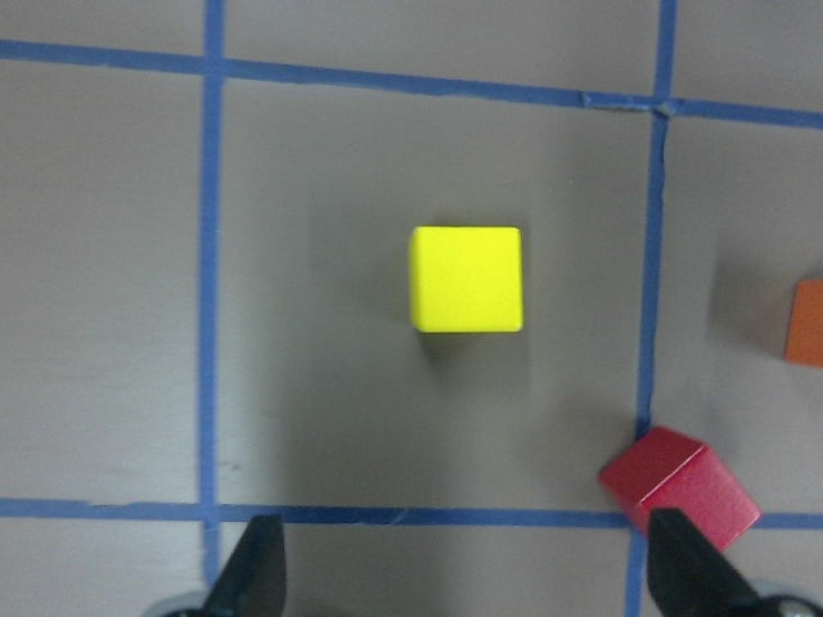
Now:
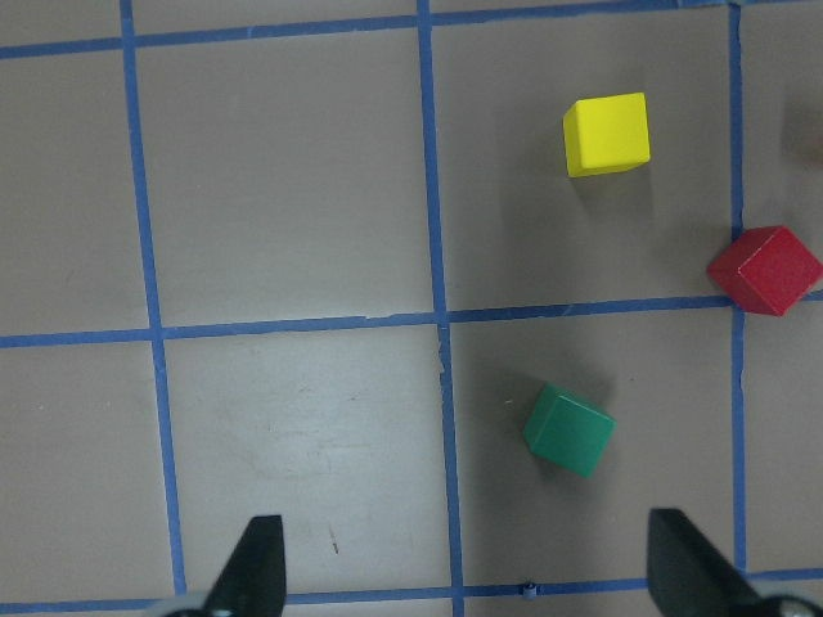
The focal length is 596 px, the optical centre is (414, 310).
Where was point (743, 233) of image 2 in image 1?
[651, 430]
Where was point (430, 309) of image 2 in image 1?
[191, 498]
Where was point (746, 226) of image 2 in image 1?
[655, 421]
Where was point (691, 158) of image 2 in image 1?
[587, 317]
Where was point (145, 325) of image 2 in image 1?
out of view
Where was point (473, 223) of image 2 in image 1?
[270, 377]
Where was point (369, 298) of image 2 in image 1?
[100, 476]
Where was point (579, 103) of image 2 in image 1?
[423, 231]
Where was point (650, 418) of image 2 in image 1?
out of view
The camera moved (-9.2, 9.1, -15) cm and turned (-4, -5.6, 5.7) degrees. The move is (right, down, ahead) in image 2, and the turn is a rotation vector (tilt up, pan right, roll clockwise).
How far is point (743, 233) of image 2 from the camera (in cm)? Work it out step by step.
In image 1: (651, 430)
Lens distortion: small
Corrected for the turn = (651, 430) rotated by (4, 5.6, -5.7) degrees = (728, 364)
Parallax in y = 364 − 233 = 131 px
Pixels from centre = 364 − 310 = 54 px
Depth = (focal length × move down − pixels from centre × move ahead) ÷ parallax = (596 × 9.1 − 54 × (-15)) ÷ 131 = (5423.6 − (-810)) ÷ 131 = 6233.6 ÷ 131 = 47.6 cm
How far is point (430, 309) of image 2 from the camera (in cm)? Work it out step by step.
In image 1: (191, 498)
Lens distortion: small
Corrected for the turn = (191, 498) rotated by (4, 5.6, -5.7) degrees = (275, 466)
Parallax in y = 466 − 309 = 157 px
Pixels from centre = 466 − 310 = 156 px
Depth = (focal length × move down − pixels from centre × move ahead) ÷ parallax = (596 × 9.1 − 156 × (-15)) ÷ 157 = (5423.6 − (-2340)) ÷ 157 = 7763.6 ÷ 157 = 49.4 cm
